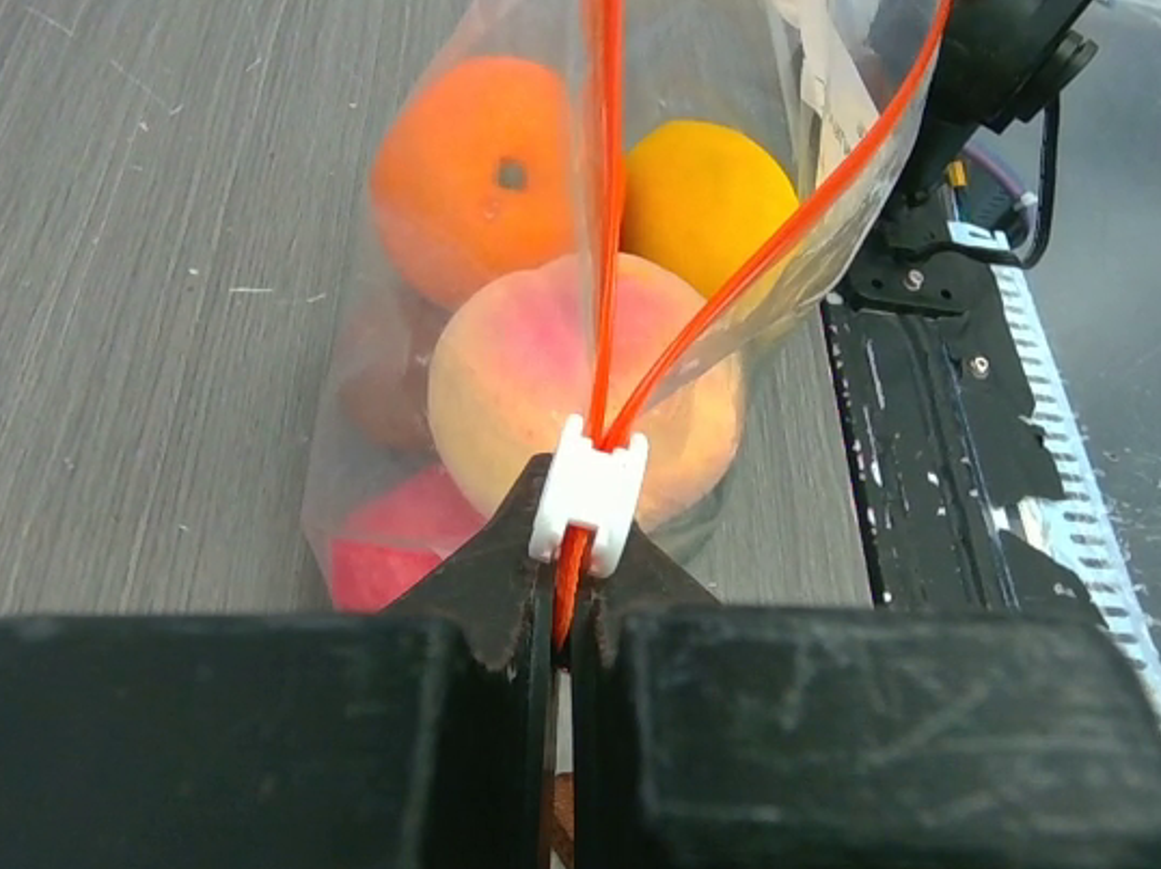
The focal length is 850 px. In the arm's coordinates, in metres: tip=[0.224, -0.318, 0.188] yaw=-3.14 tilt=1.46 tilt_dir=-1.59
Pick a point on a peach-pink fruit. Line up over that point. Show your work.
Peach-pink fruit: pixel (510, 365)
Where the gripper would land: (469, 695)
Gap right in the picture: about -0.007 m (measured in the arm's xy plane; from this camera angle, the point appears right of the landing spot)
Gap up in the picture: about 0.043 m
Picture right, in the arm's axes = (cos(yaw), sin(yaw)) = (cos(-3.14), sin(-3.14)) = (-1.000, -0.002)
Picture up, in the arm's axes = (-sin(yaw), cos(yaw)) = (0.002, -1.000)
Move = gap right * picture right + gap up * picture up = -0.007 * (-1.000, -0.002) + 0.043 * (0.002, -1.000) = (0.007, -0.043) m
Target = tip + move = (0.224, -0.318) + (0.007, -0.043) = (0.231, -0.361) m
Distance to move = sqrt(0.007^2 + (-0.043)^2) = 0.044 m
Lined up already (within 0.02 m)? 0.044 >= 0.02, so no
